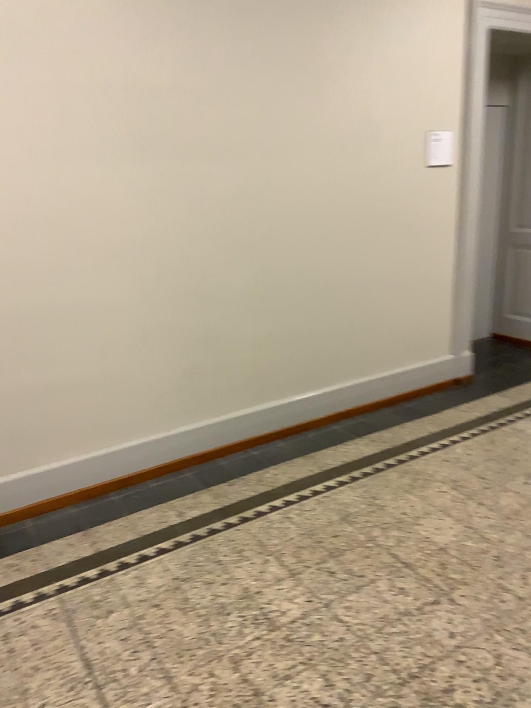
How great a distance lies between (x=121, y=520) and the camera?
8.89 feet

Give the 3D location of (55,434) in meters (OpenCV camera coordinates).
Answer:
(-1.01, 0.43, 2.83)

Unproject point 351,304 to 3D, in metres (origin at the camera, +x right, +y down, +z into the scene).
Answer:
(0.55, -0.26, 3.68)

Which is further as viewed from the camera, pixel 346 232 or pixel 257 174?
pixel 346 232

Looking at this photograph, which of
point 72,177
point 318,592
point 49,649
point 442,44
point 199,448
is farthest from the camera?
point 442,44

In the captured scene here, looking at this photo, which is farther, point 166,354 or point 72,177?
point 166,354

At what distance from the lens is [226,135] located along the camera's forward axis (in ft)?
9.80

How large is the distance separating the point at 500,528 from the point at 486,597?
49cm

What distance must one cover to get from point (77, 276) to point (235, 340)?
948 millimetres

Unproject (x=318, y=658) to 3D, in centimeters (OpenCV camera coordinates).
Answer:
(17, 101, 189)

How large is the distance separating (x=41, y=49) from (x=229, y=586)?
7.58 ft

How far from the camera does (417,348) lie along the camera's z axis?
4078mm

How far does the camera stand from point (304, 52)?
3.06 meters

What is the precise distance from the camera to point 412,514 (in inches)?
105

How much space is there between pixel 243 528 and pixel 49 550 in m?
0.84

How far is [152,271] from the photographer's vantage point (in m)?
2.93

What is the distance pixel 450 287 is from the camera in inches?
158

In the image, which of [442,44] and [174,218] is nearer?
[174,218]

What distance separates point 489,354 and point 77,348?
3.16 metres

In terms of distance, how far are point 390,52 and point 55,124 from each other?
1947 millimetres

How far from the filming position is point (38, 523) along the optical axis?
8.93ft

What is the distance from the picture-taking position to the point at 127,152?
2.74 m

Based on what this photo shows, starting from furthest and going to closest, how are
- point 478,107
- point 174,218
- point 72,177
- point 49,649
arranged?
1. point 478,107
2. point 174,218
3. point 72,177
4. point 49,649
